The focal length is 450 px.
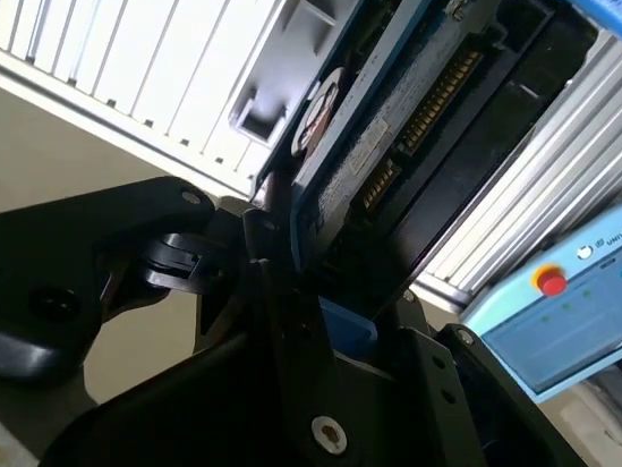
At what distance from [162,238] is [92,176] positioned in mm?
1426

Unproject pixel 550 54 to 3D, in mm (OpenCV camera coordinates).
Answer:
(48, -36, 90)

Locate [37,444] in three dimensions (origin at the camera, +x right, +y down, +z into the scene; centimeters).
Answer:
(-3.6, 2.8, 5.7)

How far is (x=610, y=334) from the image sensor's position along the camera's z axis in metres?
0.586

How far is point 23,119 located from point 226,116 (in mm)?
1125

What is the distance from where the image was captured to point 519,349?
58.5 centimetres

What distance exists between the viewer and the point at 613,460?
81.3 cm

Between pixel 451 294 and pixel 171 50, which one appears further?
pixel 451 294

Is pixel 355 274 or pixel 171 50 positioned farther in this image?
pixel 171 50

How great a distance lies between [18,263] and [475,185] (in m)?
0.090

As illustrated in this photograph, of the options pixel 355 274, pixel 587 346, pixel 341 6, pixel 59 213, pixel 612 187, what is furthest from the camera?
pixel 587 346

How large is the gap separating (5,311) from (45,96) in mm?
467

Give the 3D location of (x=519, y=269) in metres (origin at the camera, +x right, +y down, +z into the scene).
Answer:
(0.244, 0.042, 0.530)

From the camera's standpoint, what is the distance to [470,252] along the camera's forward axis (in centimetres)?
54.9

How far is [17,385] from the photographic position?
6.2 cm

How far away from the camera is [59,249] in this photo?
0.076 m

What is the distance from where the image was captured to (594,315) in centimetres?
56.9

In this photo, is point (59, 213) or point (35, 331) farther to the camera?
point (59, 213)

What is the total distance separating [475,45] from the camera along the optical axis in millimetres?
96

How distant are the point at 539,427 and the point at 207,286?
0.264 feet

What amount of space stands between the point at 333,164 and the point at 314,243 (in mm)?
28

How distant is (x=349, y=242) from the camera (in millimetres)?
110

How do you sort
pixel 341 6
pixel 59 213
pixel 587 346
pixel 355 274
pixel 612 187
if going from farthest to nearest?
pixel 587 346 → pixel 612 187 → pixel 341 6 → pixel 355 274 → pixel 59 213
